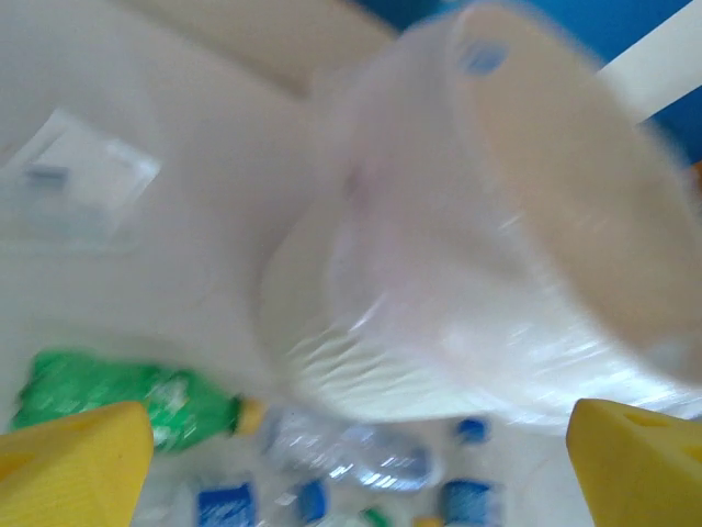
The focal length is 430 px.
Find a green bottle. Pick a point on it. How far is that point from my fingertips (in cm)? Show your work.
Where the fingertips would meet: pixel (358, 423), depth: about 9.4 cm
Green bottle: pixel (69, 383), depth: about 27.6 cm
Ahead = object depth - fingertip depth = 27.6 - 9.4 = 18.2 cm
Right of the fingertips: about -18.4 cm
Down from the fingertips: about 4.3 cm
Straight-line distance = sqrt(ahead^2 + right^2 + down^2) = sqrt(18.2^2 + (-18.4)^2 + 4.3^2) = 26.2 cm
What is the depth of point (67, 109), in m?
0.402
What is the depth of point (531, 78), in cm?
34.1
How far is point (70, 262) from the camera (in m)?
0.351
